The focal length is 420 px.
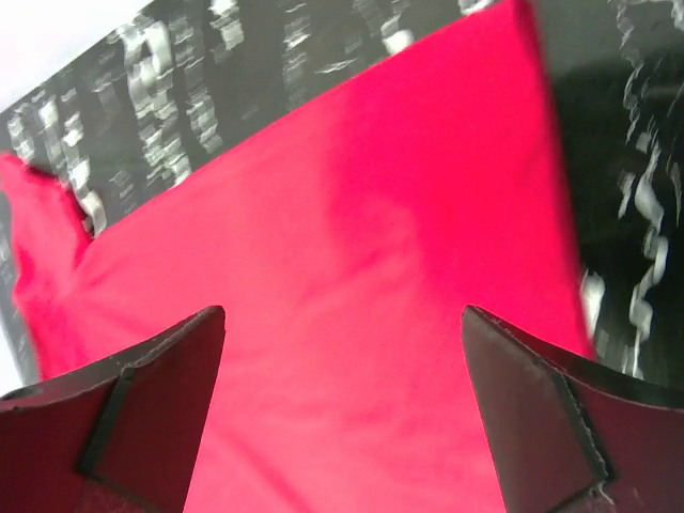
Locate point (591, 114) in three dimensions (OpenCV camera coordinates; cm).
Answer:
(8.3, -5.0, 14.1)

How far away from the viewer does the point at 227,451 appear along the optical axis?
0.334 m

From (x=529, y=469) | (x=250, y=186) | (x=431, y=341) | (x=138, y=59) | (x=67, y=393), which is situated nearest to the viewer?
(x=67, y=393)

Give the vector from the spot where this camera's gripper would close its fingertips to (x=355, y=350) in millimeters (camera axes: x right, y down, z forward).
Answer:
(7, 29, 79)

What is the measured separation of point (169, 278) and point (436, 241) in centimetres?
22.1

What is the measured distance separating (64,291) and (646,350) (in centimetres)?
50.2

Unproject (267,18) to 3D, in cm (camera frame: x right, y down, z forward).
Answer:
(-3.9, -12.1, 20.8)

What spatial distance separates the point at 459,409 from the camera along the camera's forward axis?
200 millimetres

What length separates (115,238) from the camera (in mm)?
351

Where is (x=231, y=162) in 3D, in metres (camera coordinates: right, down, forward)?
(-0.068, -0.058, 0.248)

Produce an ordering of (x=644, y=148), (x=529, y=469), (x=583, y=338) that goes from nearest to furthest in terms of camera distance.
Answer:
(x=529, y=469)
(x=644, y=148)
(x=583, y=338)

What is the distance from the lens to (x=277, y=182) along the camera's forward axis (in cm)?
23.1

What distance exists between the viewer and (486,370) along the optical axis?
0.126 meters

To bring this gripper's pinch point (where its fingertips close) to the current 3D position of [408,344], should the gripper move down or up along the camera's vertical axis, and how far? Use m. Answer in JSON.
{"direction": "down", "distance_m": 0.022}

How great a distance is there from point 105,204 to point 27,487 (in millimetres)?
335

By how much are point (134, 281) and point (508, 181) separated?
311mm

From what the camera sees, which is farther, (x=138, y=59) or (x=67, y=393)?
(x=138, y=59)

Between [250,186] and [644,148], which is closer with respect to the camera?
[644,148]

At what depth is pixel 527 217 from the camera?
0.161 m

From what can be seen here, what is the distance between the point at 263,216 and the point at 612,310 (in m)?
0.178

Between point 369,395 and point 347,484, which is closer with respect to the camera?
point 369,395

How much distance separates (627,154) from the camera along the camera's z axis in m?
0.138

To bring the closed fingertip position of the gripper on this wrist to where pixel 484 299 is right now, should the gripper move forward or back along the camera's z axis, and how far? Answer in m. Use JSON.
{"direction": "forward", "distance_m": 0.030}

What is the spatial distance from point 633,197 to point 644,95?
0.032m

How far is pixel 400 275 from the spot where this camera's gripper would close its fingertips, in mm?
59

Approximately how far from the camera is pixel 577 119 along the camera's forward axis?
0.143 metres

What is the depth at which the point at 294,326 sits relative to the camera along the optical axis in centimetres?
25.2
